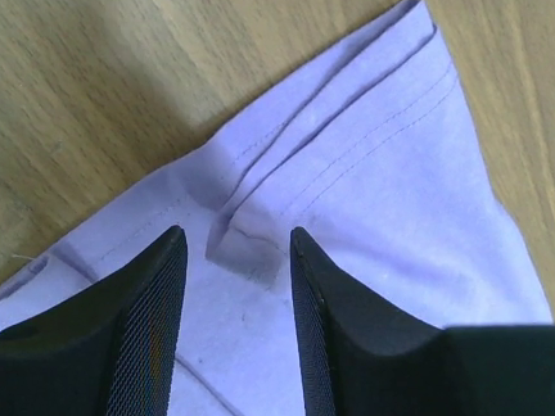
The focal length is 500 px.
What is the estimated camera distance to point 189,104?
157 mm

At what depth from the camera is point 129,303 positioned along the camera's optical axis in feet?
0.294

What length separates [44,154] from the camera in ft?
0.475

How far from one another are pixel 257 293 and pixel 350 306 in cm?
10.4

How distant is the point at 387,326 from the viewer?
8.1 centimetres

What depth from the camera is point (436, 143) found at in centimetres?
19.7

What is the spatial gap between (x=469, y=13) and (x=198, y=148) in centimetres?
11.4

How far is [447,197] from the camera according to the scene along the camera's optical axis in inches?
8.35

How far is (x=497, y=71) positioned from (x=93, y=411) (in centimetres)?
19.3

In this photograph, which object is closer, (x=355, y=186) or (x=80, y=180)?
(x=80, y=180)

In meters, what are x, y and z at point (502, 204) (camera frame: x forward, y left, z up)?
(0.228, -0.100, 0.002)

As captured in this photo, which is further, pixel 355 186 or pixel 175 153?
pixel 355 186

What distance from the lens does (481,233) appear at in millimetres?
227

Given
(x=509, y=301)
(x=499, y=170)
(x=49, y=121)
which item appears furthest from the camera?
(x=509, y=301)

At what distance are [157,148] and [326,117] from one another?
6.0cm

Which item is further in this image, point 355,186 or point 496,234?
point 496,234

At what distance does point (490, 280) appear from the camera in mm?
240

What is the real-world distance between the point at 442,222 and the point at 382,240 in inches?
1.17

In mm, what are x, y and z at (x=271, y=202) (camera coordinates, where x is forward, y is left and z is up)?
(180, 2, 2)

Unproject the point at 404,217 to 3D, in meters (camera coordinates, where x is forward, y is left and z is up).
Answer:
(0.207, -0.051, -0.004)

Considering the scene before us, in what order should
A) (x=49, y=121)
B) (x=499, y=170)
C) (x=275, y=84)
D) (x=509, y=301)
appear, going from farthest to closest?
(x=509, y=301) > (x=499, y=170) > (x=275, y=84) > (x=49, y=121)

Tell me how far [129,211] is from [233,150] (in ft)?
0.127

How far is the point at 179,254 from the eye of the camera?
0.134m
